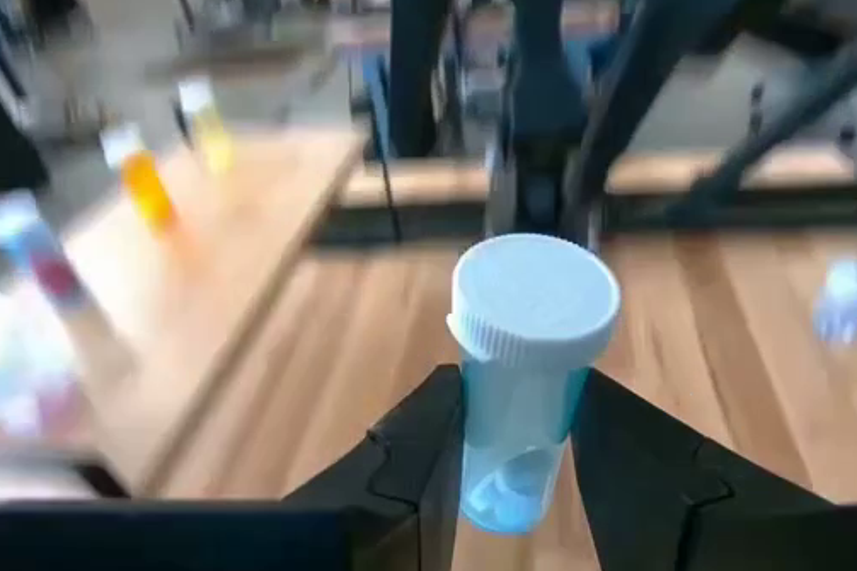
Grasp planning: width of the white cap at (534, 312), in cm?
~2.7 cm
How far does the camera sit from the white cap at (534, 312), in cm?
~8.7 cm
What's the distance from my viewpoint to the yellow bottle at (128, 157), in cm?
~38.3 cm
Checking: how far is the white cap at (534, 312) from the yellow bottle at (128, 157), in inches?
~15.8 in
